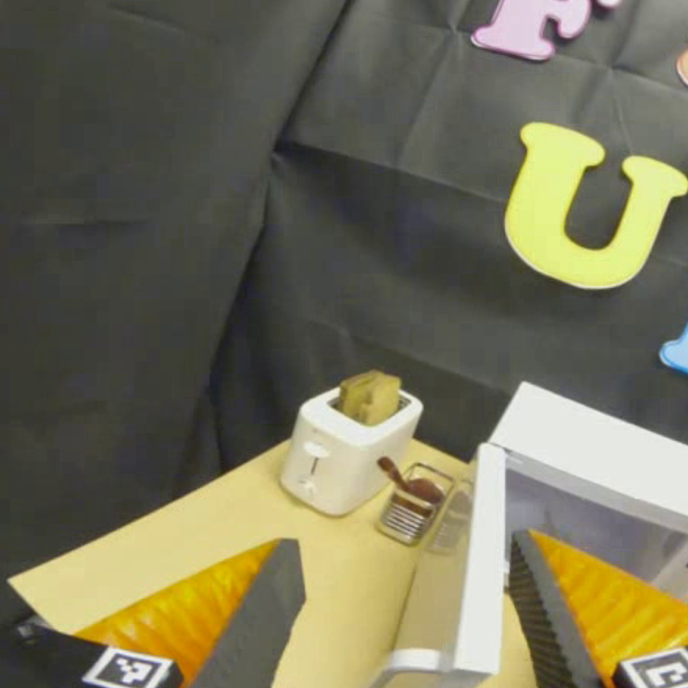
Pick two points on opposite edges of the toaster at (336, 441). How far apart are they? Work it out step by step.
Actual size ~ 14.2 cm
Edges: (294, 423), (381, 460)
Size in pixels = sqrt((381 - 294)**2 + (460 - 423)**2) = 95 px
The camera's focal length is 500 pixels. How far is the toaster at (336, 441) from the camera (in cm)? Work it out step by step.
Distance = focal length * actual size / size in pixels = 500 * 14.2 / 95 = 74.7 cm
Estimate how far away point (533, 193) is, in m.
0.970
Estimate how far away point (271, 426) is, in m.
1.151
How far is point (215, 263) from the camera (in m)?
0.998
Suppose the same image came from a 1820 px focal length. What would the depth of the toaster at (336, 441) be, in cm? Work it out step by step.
Distance = focal length * actual size / size in pixels = 1820 * 14.2 / 95 = 272.0 cm
